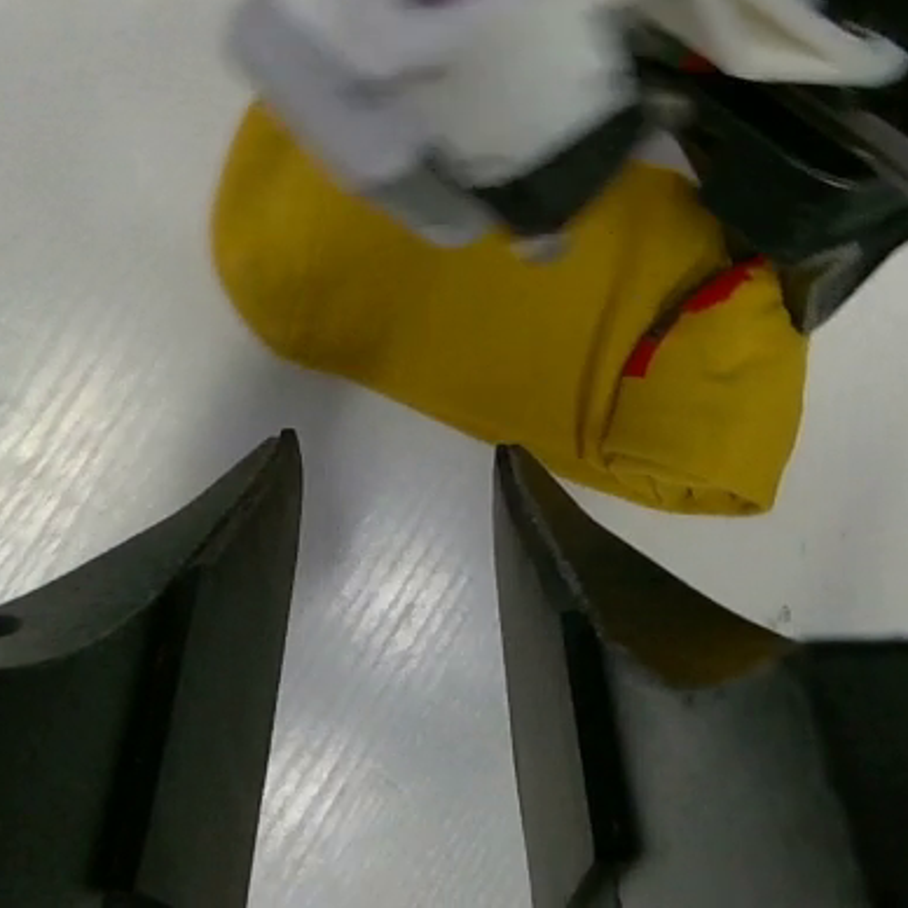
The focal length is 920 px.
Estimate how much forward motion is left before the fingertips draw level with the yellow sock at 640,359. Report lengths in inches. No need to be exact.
3 inches
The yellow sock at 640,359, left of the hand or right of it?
right
